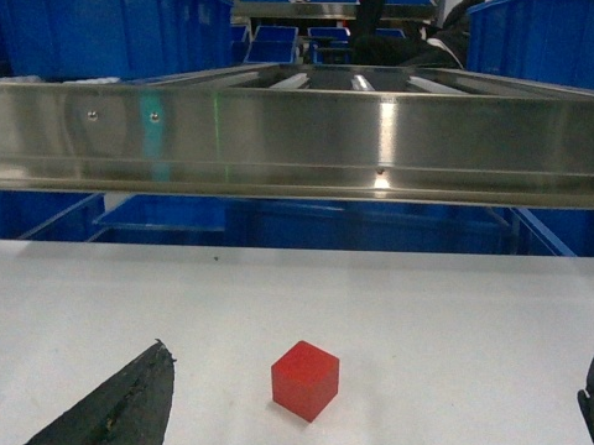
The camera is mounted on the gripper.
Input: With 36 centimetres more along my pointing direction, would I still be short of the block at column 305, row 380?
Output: no
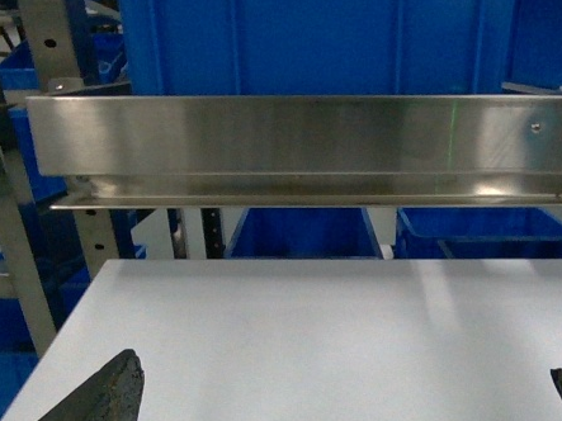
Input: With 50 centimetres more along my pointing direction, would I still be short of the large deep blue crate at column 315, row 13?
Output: no
